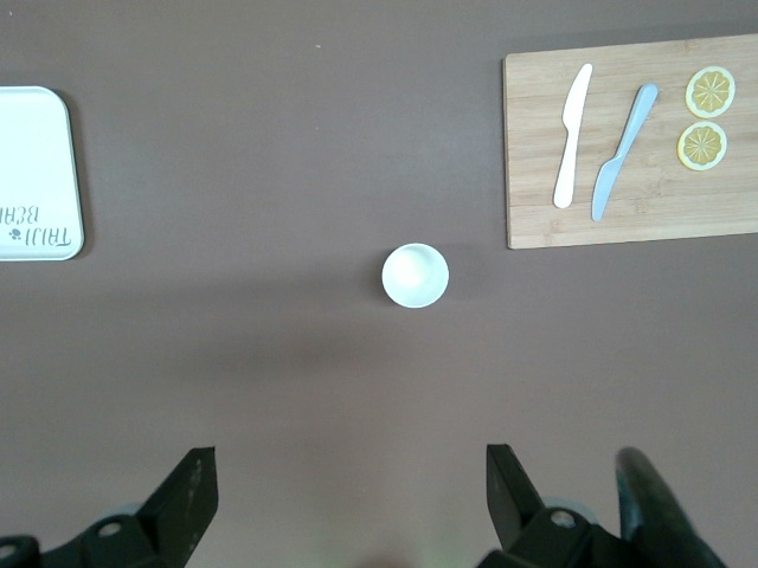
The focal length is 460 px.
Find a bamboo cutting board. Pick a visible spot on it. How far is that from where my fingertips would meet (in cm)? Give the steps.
Where the fingertips would meet: pixel (351, 452), depth ~ 16.4 cm
Bamboo cutting board: pixel (533, 189), depth ~ 57.8 cm
Forward = object depth - fingertip depth = 57.8 - 16.4 = 41.4 cm
Right of the fingertips ~ 20.3 cm
Down from the fingertips ~ -18.1 cm
Distance = sqrt(forward**2 + right**2 + down**2) = sqrt(41.4**2 + 20.3**2 + (-18.1)**2) = 49.5 cm
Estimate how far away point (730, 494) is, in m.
0.65
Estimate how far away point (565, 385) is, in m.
0.63
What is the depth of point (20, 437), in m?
0.67
